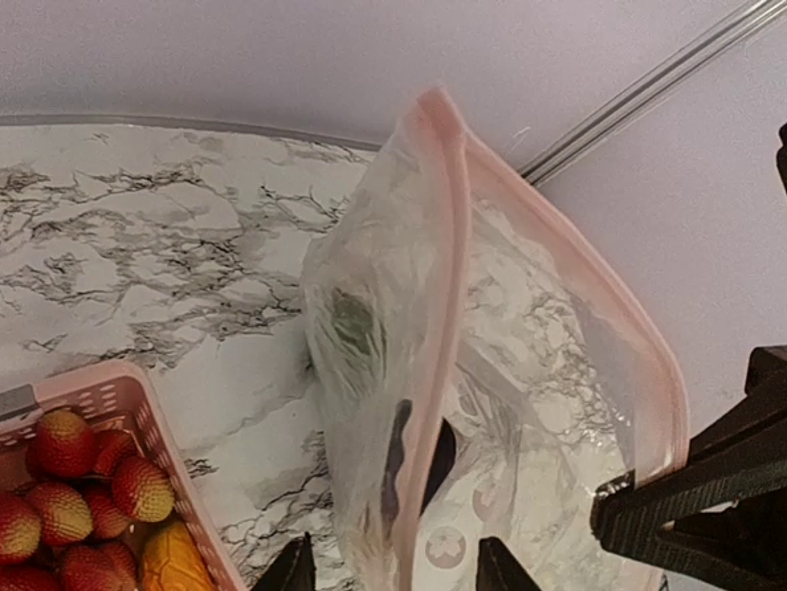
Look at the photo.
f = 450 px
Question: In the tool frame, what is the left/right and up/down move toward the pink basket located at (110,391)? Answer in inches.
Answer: 6.2 in to the left / 1.4 in down

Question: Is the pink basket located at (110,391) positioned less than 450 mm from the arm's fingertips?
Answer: yes

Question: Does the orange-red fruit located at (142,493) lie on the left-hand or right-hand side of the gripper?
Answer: left

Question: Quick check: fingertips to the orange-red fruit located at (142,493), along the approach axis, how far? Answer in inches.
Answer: 3.5 in

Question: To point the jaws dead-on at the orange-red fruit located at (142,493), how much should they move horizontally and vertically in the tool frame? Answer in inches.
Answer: 5.5 in to the left / 3.3 in down

